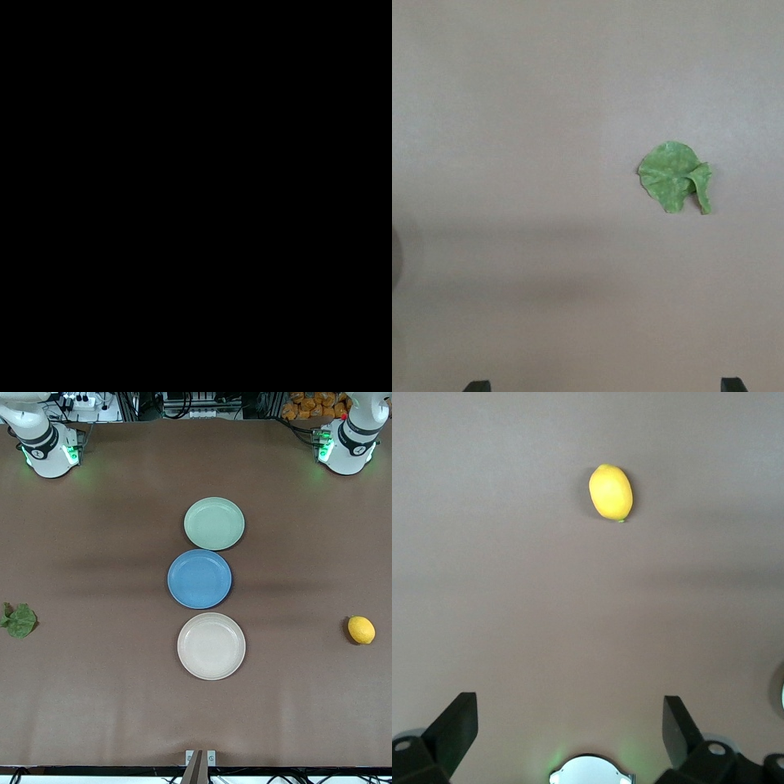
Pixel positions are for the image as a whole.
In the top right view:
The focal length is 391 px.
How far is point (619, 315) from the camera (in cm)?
65.0
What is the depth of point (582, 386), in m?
0.674
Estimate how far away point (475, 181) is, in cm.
61.6
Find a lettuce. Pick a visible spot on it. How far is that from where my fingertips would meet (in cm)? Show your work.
Where the fingertips would meet: at (608, 384), depth ~ 16.4 cm
Lettuce: at (674, 177), depth ~ 60.2 cm
Forward = object depth - fingertip depth = 60.2 - 16.4 = 43.8 cm
Right of the fingertips ~ 7.5 cm
Down from the fingertips ~ -16.1 cm
Total distance = sqrt(forward**2 + right**2 + down**2) = sqrt(43.8**2 + 7.5**2 + (-16.1)**2) = 47.3 cm
